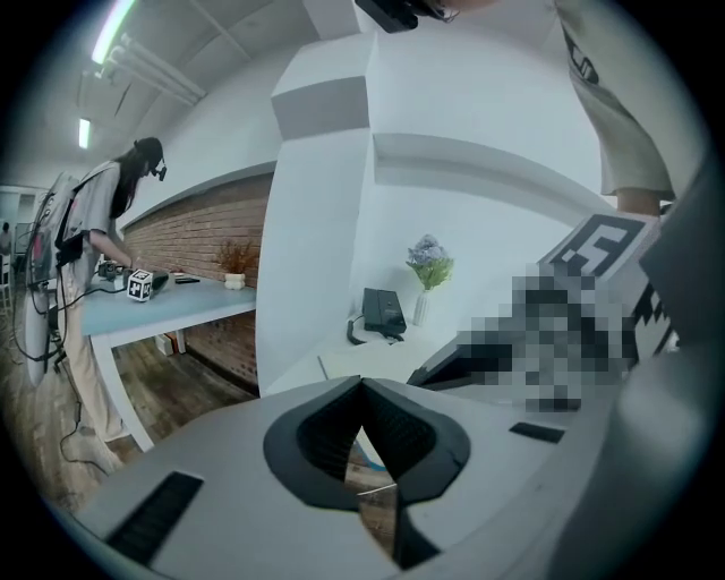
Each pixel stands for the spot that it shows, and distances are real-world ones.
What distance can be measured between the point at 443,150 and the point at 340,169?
0.438 meters

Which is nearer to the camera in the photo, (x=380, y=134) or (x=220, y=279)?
(x=380, y=134)

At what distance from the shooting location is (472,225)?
63.2cm

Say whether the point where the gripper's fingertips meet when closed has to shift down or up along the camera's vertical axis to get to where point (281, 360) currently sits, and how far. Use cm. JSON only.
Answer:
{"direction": "down", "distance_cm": 24.5}

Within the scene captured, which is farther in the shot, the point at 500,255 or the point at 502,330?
the point at 500,255

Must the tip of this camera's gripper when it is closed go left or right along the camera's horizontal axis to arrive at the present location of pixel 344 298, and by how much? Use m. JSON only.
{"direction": "left", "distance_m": 0.066}

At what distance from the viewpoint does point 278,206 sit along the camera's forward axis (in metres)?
0.604

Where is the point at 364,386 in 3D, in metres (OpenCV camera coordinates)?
(0.001, 0.059, 0.097)

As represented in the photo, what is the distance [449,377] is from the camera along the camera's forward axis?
0.411 ft

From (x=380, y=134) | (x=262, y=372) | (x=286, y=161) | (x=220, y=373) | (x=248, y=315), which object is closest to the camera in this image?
(x=380, y=134)

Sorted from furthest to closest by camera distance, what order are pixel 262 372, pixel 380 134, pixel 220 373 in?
1. pixel 220 373
2. pixel 262 372
3. pixel 380 134

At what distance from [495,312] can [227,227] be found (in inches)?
62.15

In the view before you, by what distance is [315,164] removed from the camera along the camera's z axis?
558 millimetres

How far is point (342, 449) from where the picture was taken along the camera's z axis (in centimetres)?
7.8

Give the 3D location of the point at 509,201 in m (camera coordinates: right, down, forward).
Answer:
(0.670, -0.409, 0.582)

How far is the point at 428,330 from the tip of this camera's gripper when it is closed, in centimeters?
48.9

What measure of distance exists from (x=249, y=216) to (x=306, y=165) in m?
0.538

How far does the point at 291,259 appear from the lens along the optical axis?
1.985 ft

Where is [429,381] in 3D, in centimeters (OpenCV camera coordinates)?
(5.6, 7.5, 12.6)

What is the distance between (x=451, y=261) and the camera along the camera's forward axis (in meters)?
0.538

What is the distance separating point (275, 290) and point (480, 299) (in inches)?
33.65

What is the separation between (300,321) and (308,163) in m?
0.617

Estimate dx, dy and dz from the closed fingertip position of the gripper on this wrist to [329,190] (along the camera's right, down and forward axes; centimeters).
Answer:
(-12.6, -41.0, 44.4)

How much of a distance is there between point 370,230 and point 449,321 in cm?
52.1

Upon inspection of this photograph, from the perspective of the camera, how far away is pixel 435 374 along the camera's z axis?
0.409 feet

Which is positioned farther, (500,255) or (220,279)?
(220,279)

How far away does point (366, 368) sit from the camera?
27.3 cm
